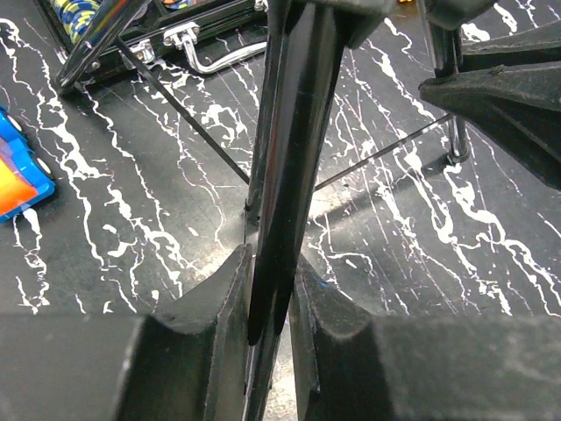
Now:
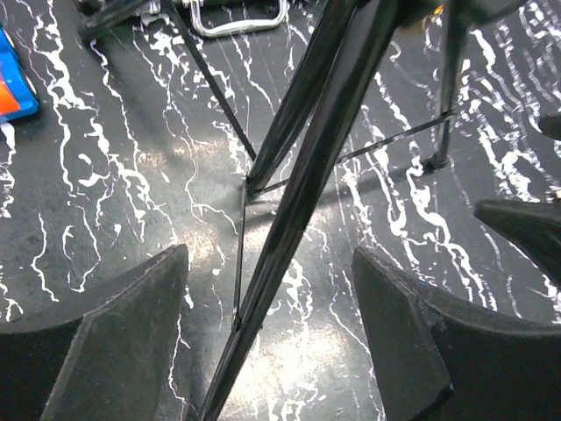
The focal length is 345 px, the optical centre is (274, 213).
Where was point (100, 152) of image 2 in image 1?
[123, 218]
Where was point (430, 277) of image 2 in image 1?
[492, 282]
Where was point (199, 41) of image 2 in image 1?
[200, 80]
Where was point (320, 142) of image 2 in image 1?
moved
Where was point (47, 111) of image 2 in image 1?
[64, 188]
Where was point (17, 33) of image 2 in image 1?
[22, 114]
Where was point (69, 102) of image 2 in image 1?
[83, 173]
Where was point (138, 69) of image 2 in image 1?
[144, 124]
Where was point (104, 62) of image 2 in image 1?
[110, 124]
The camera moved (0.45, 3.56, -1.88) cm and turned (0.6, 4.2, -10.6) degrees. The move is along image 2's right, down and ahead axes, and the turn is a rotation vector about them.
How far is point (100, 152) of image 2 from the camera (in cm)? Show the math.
In image 1: (123, 218)
Lens distortion: small
Without the rotation = (123, 218) rotated by (-0.6, -4.2, 10.6) degrees = (93, 191)
Disparity in y = 191 - 152 = 39 px
Pixels from centre = 191 - 213 = -22 px
Depth = (focal length × move down - pixels from centre × move ahead) / disparity = (345 × 3.56 - (-22) × (-1.88)) / 39 = (1228.2 - 41.36) / 39 = 1186.84 / 39 = 30.4 cm
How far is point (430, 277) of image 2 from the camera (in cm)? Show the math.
In image 1: (492, 282)
Lens distortion: small
Without the rotation = (492, 282) rotated by (-0.6, -4.2, 10.6) degrees = (443, 318)
Disparity in y = 318 - 277 = 41 px
Pixels from centre = 318 - 213 = 105 px
Depth = (focal length × move down - pixels from centre × move ahead) / disparity = (345 × 3.56 - 105 × (-1.88)) / 41 = (1228.2 - (-197.4)) / 41 = 1425.6 / 41 = 34.8 cm
